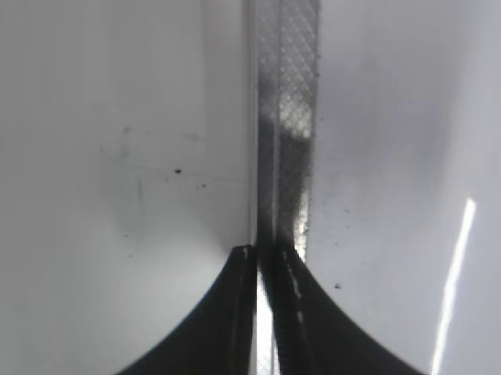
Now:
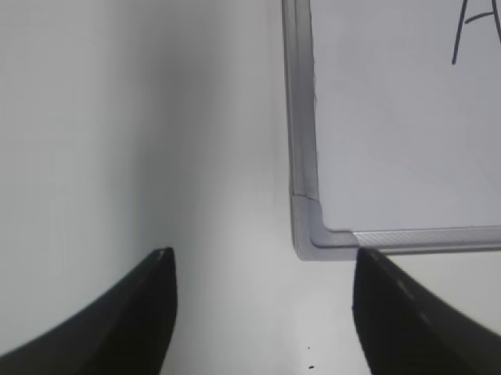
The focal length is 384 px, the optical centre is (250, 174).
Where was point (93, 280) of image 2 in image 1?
out of view
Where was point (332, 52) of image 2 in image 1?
out of view
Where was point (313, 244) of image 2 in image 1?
out of view
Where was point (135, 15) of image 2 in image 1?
out of view
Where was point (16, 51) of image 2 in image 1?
out of view
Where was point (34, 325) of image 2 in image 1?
out of view
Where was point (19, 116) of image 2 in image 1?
out of view
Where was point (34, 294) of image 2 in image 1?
out of view
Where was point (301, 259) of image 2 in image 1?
out of view
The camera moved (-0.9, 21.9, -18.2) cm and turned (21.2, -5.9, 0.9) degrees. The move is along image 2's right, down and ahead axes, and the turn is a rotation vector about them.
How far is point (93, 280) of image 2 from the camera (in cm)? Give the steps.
In image 1: out of view, so can't triangulate
Depth by eye ≈ 28.2 cm
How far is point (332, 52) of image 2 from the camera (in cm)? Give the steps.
In image 1: out of view, so can't triangulate
Depth by eye ≈ 28.2 cm
